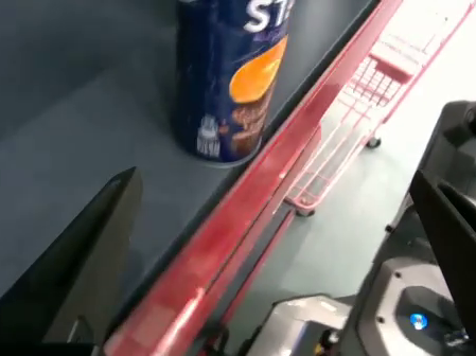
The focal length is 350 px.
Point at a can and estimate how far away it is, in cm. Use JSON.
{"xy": [233, 31], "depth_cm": 17.1}
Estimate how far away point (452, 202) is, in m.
0.108
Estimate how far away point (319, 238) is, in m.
1.362
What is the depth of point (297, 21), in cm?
36.0
